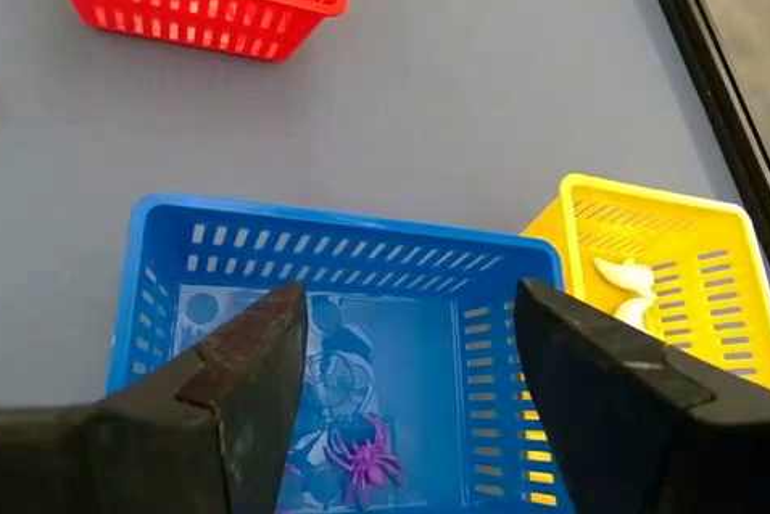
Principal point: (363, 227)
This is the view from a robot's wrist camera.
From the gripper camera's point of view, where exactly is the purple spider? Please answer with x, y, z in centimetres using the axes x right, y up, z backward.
(0.2, -9.1, -20.0)

